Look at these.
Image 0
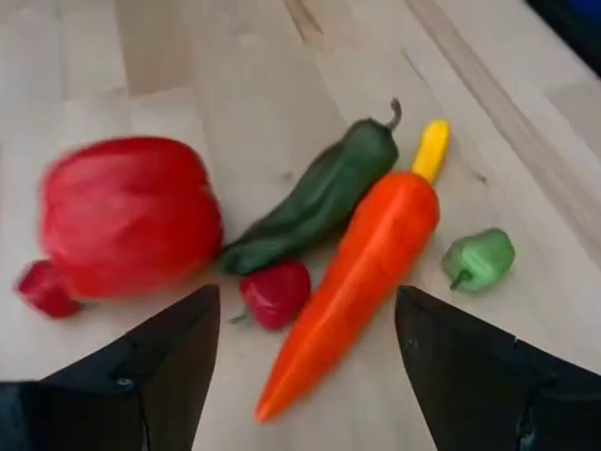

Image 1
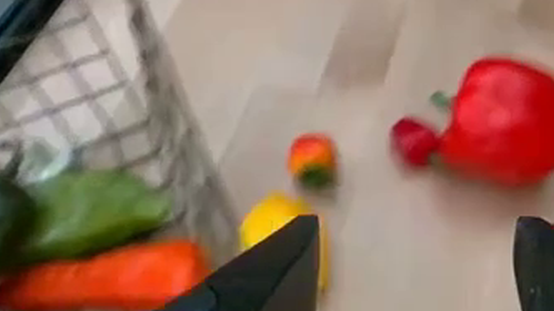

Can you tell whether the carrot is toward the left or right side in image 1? left
